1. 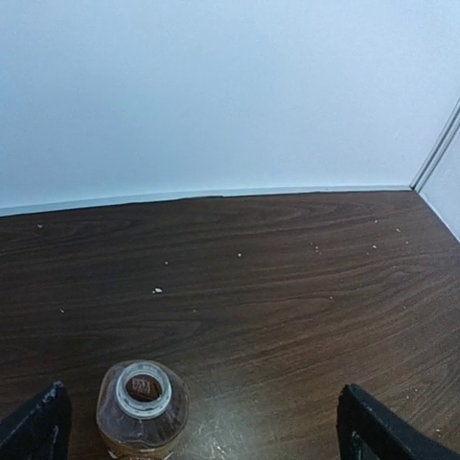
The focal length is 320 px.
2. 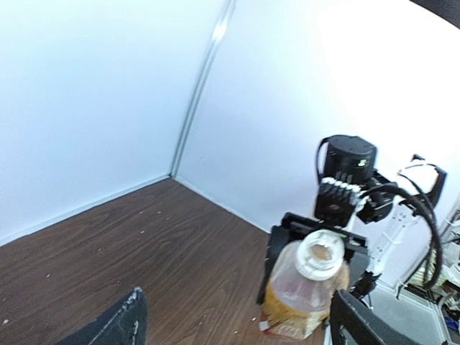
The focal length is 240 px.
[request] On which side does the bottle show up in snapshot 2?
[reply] right
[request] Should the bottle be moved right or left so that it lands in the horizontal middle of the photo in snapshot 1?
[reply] right
